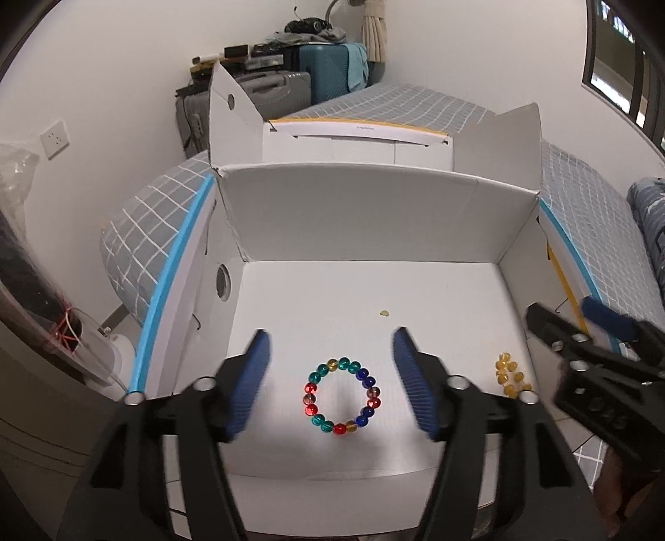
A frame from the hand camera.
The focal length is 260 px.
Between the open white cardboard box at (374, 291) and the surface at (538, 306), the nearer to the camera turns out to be the surface at (538, 306).
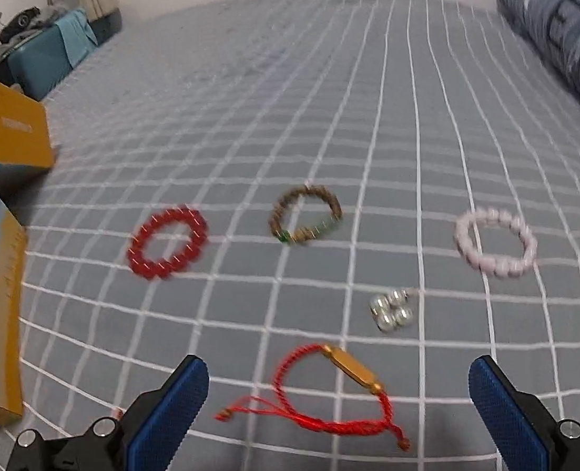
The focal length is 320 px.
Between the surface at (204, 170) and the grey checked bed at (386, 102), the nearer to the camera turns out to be the surface at (204, 170).
